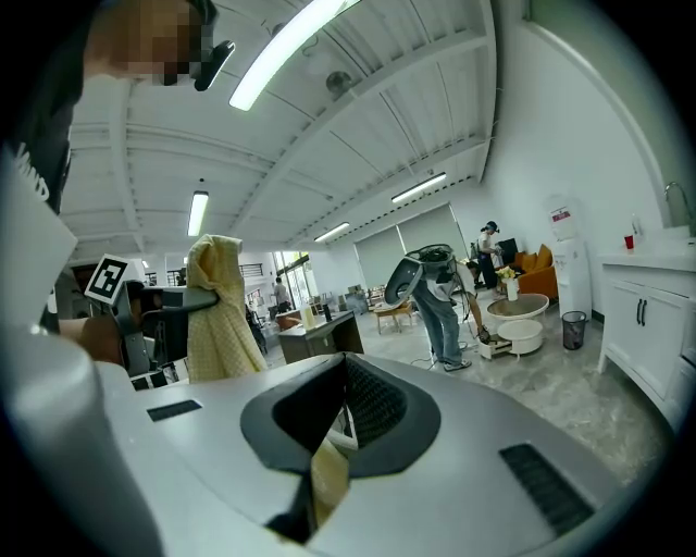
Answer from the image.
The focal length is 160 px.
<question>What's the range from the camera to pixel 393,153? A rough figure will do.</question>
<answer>approx. 2.3m</answer>
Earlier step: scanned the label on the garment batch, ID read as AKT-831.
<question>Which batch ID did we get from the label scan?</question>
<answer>The label scan gave batch ID AKT-831.</answer>
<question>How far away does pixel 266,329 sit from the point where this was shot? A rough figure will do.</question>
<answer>approx. 4.1m</answer>
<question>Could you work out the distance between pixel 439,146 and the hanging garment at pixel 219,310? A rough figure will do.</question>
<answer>approx. 3.5m</answer>
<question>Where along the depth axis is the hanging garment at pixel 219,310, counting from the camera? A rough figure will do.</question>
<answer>approx. 0.2m</answer>
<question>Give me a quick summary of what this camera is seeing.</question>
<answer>A fisheye view of a bright, high-ceilinged open room with several people, some furniture, a sink counter on the right and a light-coloured gripper in the foreground.</answer>
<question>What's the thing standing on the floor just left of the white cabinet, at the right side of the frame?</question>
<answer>A dark mesh waste bin</answer>
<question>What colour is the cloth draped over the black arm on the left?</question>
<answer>It's pale yellow.</answer>
